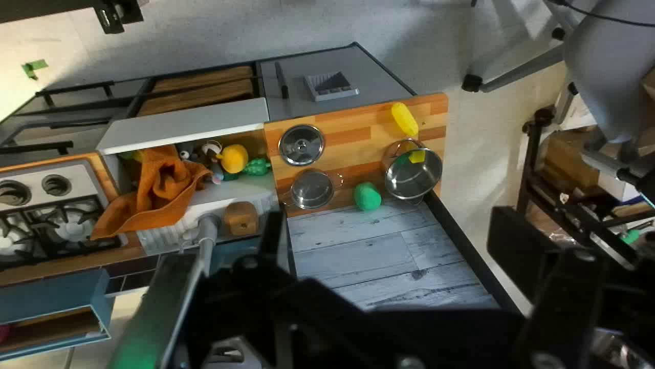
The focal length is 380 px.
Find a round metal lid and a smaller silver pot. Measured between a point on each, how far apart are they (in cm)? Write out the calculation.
Round metal lid: at (301, 145), depth ~ 78.2 cm
Smaller silver pot: at (412, 178), depth ~ 82.4 cm
Difference across the image ~ 25.2 cm
Depth difference = 82.4 - 78.2 = 4.2 cm
Total distance = sqrt(difference across the image**2 + depth difference**2) = sqrt(25.2**2 + 4.2**2) = 25.5 cm
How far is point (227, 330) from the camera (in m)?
0.114
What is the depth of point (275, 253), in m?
0.124
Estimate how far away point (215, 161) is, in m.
0.860
